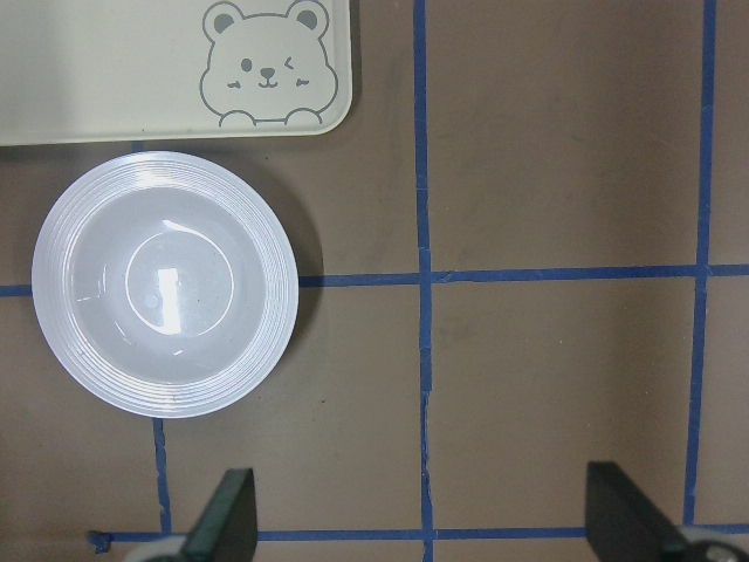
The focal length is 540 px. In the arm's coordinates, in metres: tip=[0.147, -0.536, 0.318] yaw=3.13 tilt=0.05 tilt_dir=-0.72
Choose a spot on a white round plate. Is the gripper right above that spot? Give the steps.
White round plate: at (165, 281)
Going straight down, the gripper lands at: (405, 324)
Gap right in the picture ≈ -0.211 m
Gap up in the picture ≈ 0.043 m
Picture right, in the arm's axes = (cos(yaw), sin(yaw)) = (cos(3.13), sin(3.13)) = (-1.000, 0.012)
Picture up, in the arm's axes = (-sin(yaw), cos(yaw)) = (-0.012, -1.000)
Move = gap right · picture right + gap up · picture up = -0.211 · (-1.000, 0.012) + 0.043 · (-0.012, -1.000) = (0.210, -0.046) m
Goal = tip + move = (0.147, -0.536) + (0.210, -0.046) = (0.357, -0.582) m
Distance to move = √(0.210² + (-0.046)²) = 0.215 m
Lined up (within 0.02 m)? 0.215 ≥ 0.02, so no
